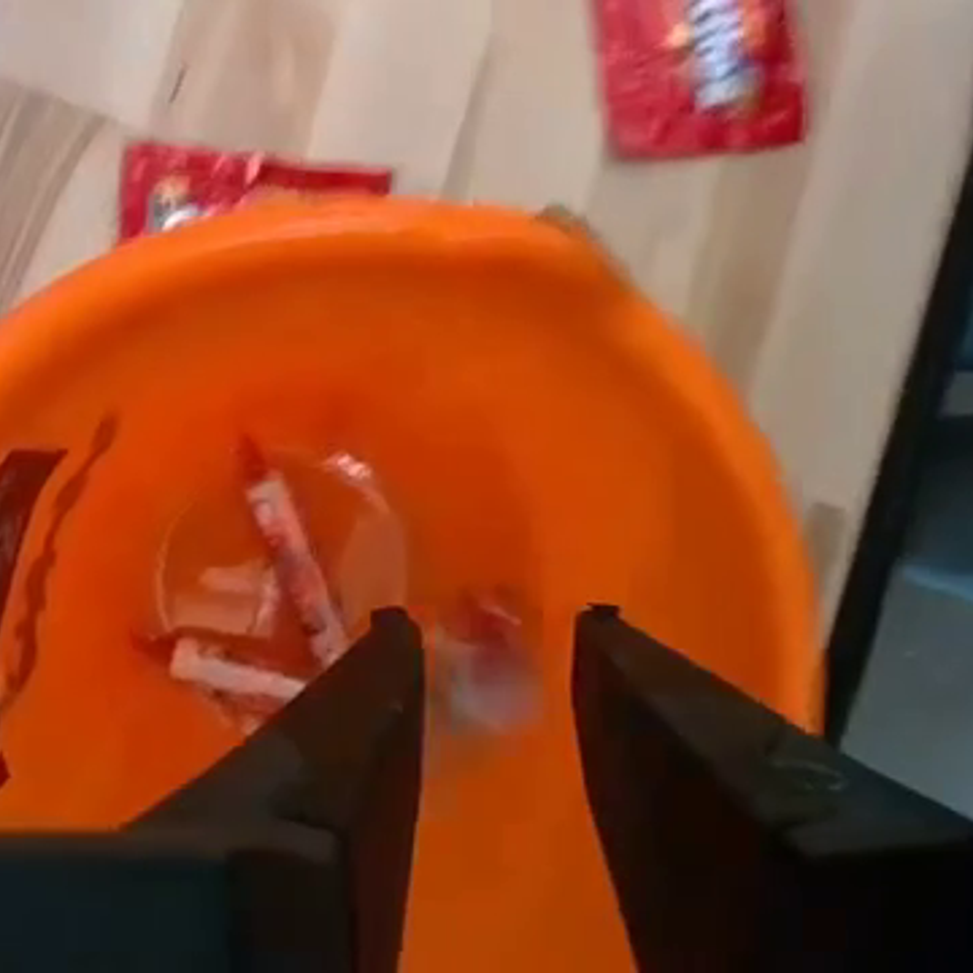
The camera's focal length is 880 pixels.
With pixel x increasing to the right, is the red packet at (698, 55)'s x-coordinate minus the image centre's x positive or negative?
positive
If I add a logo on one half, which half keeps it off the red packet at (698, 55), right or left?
left
